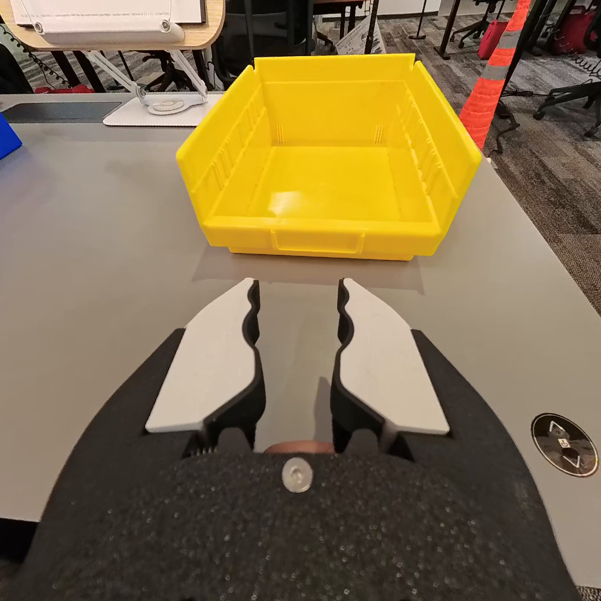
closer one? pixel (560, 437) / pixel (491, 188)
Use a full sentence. Of pixel (560, 437) and pixel (491, 188), the lower depth value goes to pixel (560, 437).
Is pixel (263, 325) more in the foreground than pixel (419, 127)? Yes
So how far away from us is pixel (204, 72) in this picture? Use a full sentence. The estimated depth of pixel (204, 72) from the camera is 2144 mm.
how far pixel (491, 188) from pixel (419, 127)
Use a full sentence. Pixel (491, 188) and pixel (419, 127) sit about 137 mm from each other.
